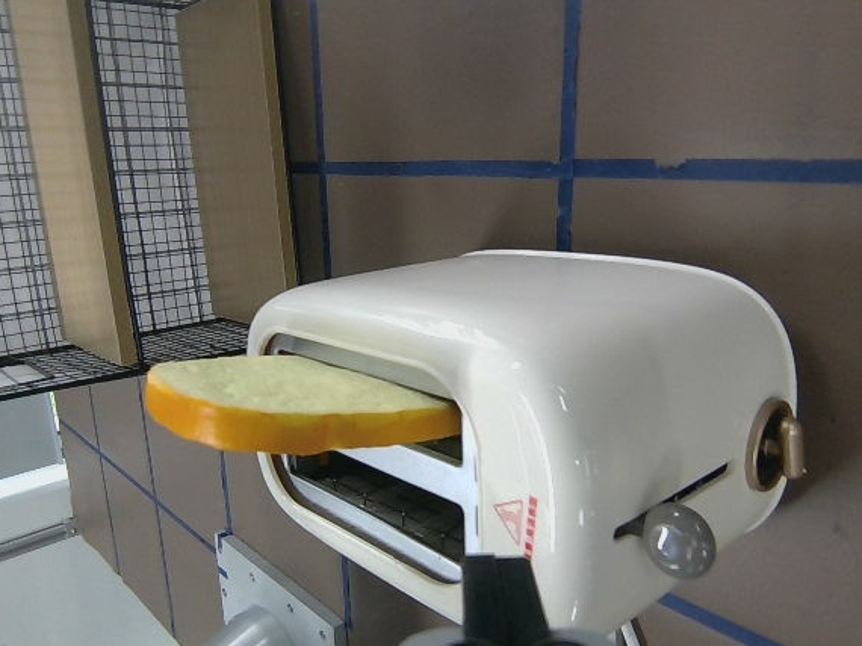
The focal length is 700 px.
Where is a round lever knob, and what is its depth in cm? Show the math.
Location: (678, 536)
Edges: (649, 555), (707, 525)
Size in pixels = √((707 - 649)² + (555 - 525)²) = 65 px
Physical size ≈ 2.1 cm
Distance from the camera = focal length × physical size / size in pixels = 700 × 2.1 / 65 = 22.6 cm
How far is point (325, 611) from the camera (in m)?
0.699
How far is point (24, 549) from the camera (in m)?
1.368
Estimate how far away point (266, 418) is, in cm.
22.9
